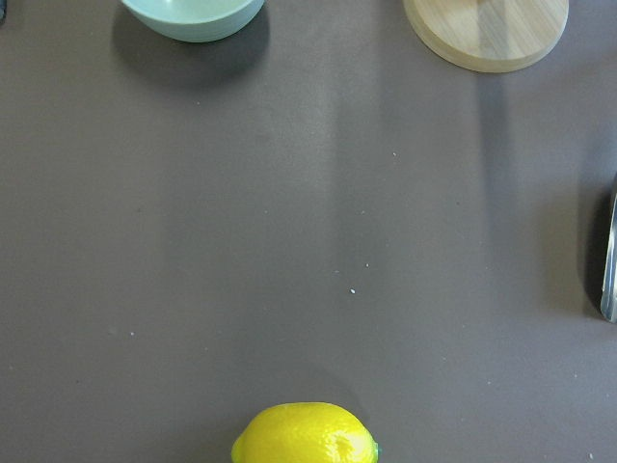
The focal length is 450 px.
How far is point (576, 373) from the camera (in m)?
0.337
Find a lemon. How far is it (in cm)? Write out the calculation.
Position in the image: (305, 431)
Endpoints: (243, 432), (368, 432)
Apparent size = 368 - 243 = 125 px
True size: about 7.9 cm
Depth = focal length * true size / apparent size = 450 * 7.9 / 125 = 28.4 cm
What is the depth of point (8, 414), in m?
0.315
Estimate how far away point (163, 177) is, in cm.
35.9
